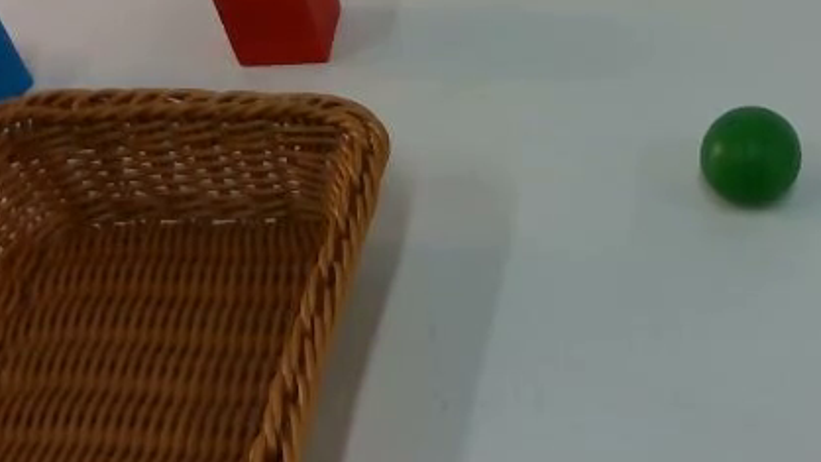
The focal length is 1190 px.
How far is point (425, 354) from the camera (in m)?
0.498
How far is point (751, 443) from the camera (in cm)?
45.7
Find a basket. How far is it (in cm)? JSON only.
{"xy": [332, 242], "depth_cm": 45.9}
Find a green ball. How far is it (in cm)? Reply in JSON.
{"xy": [753, 156], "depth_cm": 51.5}
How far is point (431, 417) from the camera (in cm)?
47.8
